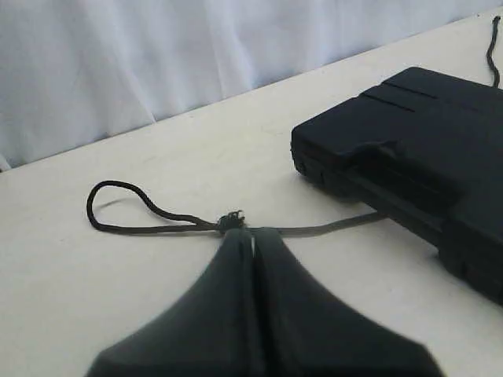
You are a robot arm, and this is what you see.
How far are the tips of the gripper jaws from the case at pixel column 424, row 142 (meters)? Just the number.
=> 0.299
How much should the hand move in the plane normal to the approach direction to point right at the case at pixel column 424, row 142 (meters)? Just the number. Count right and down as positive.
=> [0.161, 0.031]
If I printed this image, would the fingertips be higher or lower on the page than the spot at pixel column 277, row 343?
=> higher
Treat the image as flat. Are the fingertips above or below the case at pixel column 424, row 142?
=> below
